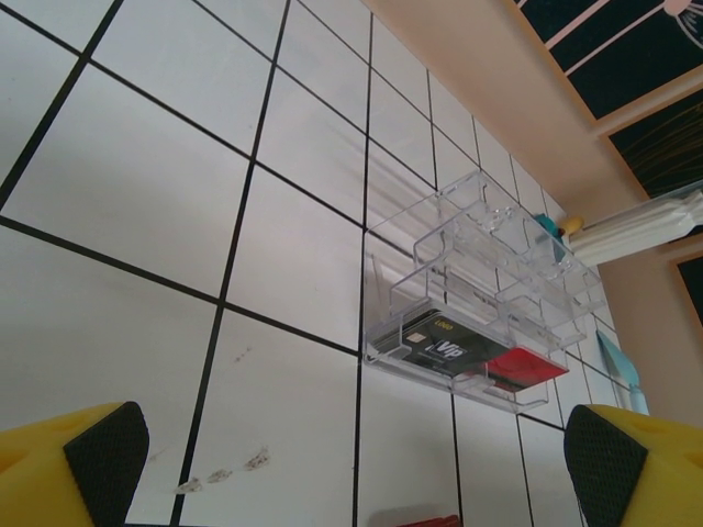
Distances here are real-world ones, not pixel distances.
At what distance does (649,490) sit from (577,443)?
0.068 feet

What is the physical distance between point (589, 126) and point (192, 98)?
2.006 ft

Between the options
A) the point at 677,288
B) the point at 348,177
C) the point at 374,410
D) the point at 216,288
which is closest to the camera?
the point at 216,288

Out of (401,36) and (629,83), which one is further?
(629,83)

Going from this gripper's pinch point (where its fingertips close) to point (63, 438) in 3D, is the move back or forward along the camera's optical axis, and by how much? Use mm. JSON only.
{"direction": "back", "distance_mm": 20}

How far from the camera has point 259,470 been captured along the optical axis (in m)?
0.203

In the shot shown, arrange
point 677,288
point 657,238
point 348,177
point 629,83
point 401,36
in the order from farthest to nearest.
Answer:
point 677,288
point 657,238
point 629,83
point 401,36
point 348,177

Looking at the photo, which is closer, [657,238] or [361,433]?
[361,433]

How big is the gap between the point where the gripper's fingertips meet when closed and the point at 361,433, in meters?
0.174

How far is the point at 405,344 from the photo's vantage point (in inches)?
11.07

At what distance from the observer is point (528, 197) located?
0.644 meters

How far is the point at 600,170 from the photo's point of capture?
2.373 feet

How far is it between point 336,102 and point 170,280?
8.88 inches

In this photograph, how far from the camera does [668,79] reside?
0.586 meters

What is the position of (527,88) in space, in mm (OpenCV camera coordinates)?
(246, -245, 595)

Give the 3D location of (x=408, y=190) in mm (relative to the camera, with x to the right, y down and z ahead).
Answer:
(53, -69, 395)

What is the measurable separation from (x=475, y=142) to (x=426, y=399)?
1.236 ft

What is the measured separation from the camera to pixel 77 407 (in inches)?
6.38

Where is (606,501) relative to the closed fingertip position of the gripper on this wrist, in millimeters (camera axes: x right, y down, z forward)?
(47, 10, -14)

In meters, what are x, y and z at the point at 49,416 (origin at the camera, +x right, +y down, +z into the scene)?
(-0.108, 0.054, 0.155)

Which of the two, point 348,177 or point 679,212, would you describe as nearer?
point 348,177

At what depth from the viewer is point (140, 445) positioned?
0.093 meters

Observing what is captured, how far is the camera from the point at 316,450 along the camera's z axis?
0.229 metres

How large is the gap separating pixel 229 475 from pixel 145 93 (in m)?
0.199

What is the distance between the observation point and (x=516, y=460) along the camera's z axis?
0.364 metres

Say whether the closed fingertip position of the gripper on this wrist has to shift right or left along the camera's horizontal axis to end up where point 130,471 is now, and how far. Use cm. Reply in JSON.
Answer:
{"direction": "left", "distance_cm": 4.7}

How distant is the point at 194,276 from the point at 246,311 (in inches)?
1.28
